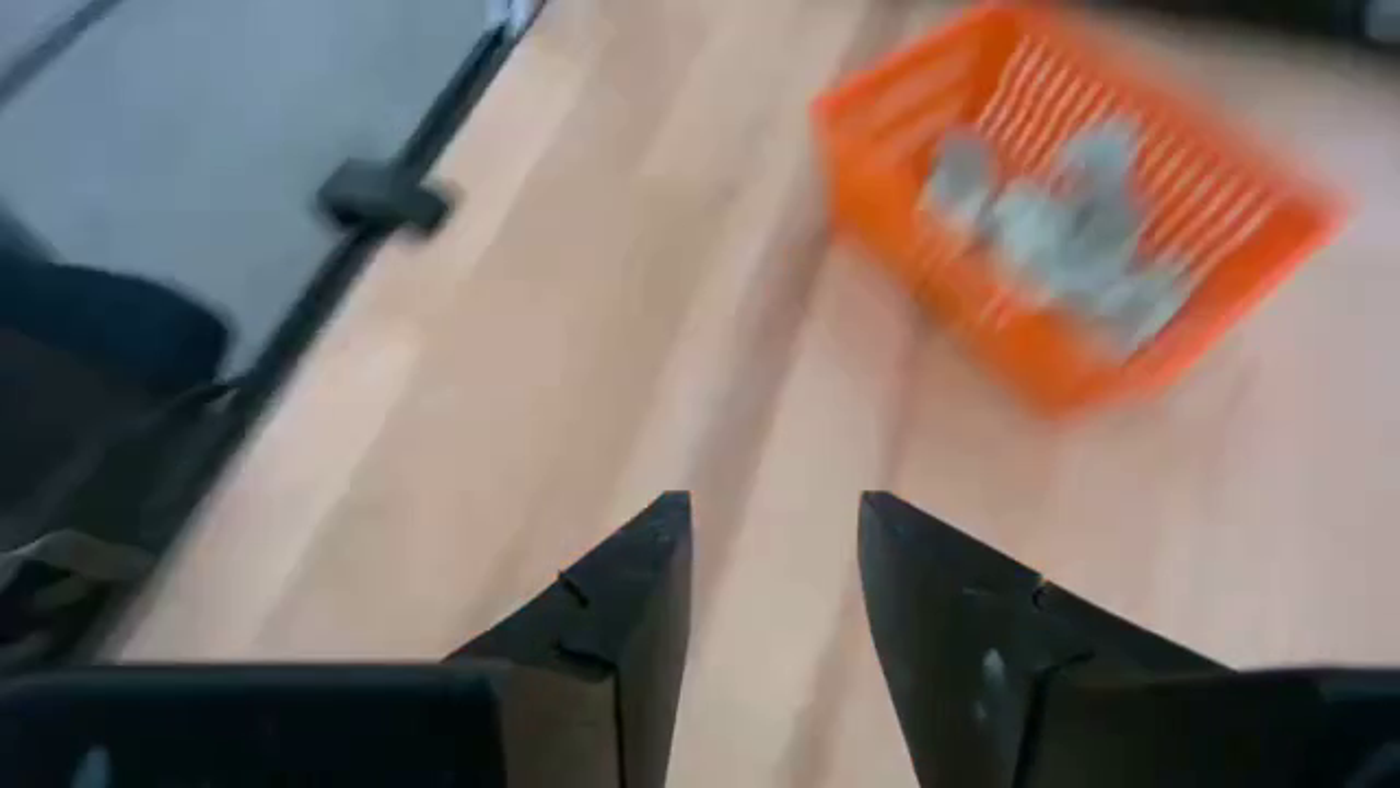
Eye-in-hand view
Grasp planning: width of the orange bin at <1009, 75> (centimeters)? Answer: Around 14.5 centimeters across.
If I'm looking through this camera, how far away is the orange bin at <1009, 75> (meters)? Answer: Roughly 0.293 meters.
